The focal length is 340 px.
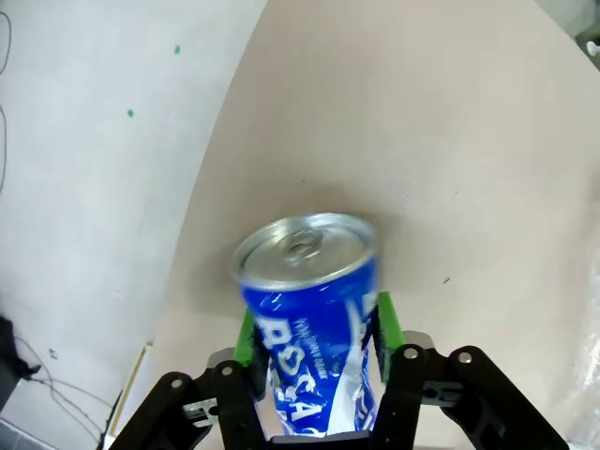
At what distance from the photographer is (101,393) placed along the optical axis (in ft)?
4.80

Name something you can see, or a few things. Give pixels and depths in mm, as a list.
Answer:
- blue can (302, 281): 118 mm
- tan table (449, 140): 135 mm

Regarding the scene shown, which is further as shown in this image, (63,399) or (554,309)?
(63,399)

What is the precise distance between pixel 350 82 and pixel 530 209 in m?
0.11

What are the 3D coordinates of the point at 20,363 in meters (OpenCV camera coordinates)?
(-1.654, 0.785, 1.397)

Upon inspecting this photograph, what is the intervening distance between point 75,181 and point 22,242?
17.81 inches

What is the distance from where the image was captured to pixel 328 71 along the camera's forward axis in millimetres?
124

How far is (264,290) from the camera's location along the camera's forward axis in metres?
0.12

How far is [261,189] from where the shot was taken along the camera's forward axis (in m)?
0.14

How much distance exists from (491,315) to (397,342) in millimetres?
106

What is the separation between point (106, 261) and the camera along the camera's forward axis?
1.14 m

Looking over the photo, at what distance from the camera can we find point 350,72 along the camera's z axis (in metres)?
0.12

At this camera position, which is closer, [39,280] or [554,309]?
[554,309]

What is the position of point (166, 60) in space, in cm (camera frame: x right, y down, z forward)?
(-39.6, -50.3, 86.7)

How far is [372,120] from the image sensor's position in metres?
0.13

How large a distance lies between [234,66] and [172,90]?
200mm

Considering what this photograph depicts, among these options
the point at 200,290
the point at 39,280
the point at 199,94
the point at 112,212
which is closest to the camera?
the point at 200,290

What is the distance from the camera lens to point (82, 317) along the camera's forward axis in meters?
1.25
